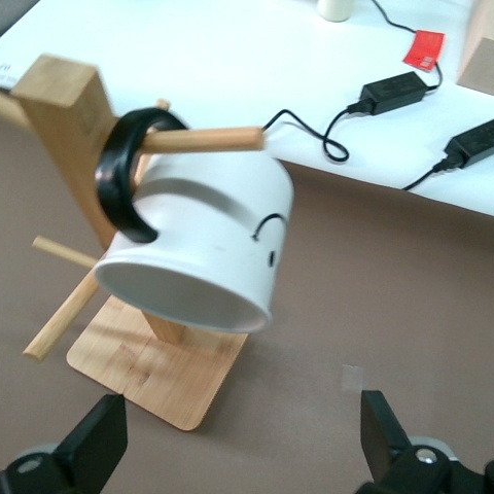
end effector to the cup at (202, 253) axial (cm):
2
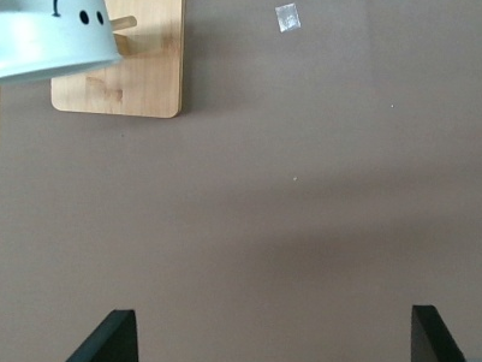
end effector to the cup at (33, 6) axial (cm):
13
